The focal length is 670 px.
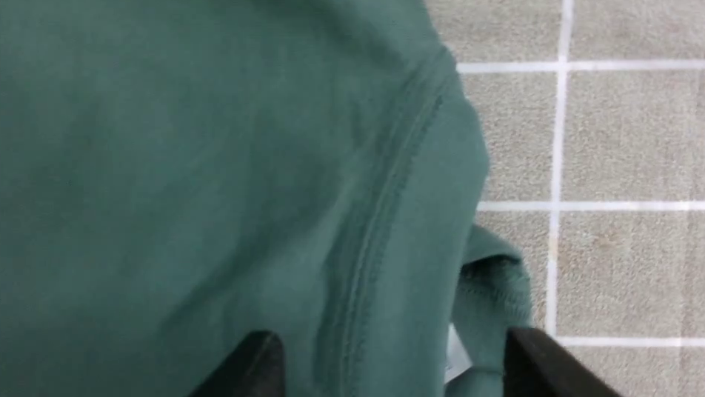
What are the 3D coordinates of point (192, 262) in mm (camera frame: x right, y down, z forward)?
(-42, 17, 177)

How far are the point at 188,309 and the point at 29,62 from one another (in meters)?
0.075

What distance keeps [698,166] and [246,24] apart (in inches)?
5.18

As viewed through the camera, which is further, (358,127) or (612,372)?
(612,372)

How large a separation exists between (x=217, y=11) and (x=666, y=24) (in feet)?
0.403

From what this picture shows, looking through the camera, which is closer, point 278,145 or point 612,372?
point 278,145

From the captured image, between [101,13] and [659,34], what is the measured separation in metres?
0.150

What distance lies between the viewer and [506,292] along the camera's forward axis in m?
0.192

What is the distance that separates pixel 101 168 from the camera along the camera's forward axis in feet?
0.576

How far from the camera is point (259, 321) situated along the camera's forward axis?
6.81 inches

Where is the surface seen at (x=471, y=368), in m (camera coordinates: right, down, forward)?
(0.034, 0.049, 0.191)

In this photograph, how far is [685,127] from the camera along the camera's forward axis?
7.41 inches

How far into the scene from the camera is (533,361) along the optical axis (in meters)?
0.098

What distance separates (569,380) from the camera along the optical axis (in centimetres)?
9.2

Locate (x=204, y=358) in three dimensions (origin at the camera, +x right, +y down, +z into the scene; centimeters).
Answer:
(-3.8, 4.1, 17.4)

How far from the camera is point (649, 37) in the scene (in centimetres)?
18.7

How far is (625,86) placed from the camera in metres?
0.188

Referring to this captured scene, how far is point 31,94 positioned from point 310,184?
0.074 metres

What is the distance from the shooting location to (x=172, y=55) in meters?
0.176

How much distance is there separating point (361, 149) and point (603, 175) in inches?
2.82
